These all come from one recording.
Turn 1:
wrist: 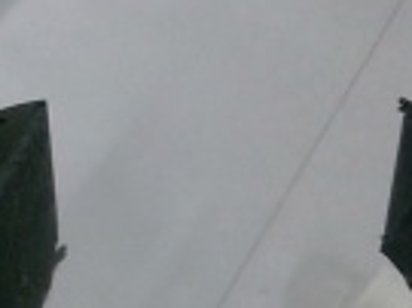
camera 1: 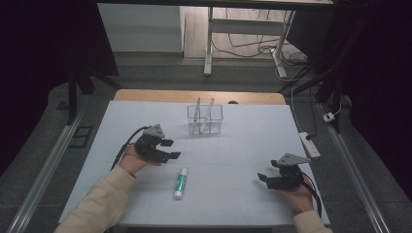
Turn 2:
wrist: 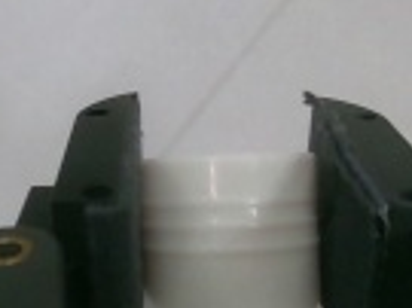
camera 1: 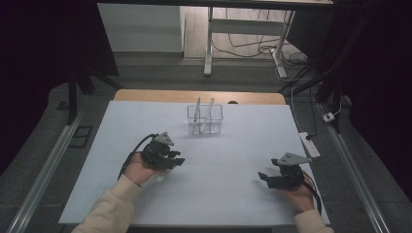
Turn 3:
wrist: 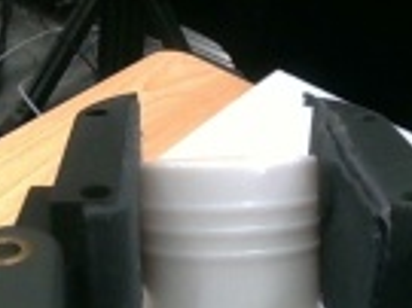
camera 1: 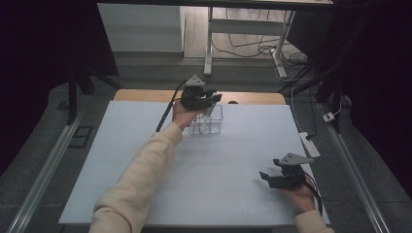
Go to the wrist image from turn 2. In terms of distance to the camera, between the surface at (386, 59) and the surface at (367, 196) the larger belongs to the surface at (386, 59).
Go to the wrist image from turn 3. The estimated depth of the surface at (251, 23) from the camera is 132.1 centimetres.
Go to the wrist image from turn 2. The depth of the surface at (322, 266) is 10.3 centimetres.
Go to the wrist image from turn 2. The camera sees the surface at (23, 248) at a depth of 7.8 centimetres.
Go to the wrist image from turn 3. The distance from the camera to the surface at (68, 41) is 147.4 centimetres.
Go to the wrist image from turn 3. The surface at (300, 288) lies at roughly 10.1 centimetres from the camera.
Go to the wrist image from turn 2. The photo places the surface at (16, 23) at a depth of 20.1 centimetres.
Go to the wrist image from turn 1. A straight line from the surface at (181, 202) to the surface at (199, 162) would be 1.5 centimetres long.
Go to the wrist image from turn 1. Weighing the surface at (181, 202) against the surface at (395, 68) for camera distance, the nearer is the surface at (181, 202).
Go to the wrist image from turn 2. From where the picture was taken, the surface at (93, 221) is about 8.0 centimetres away.
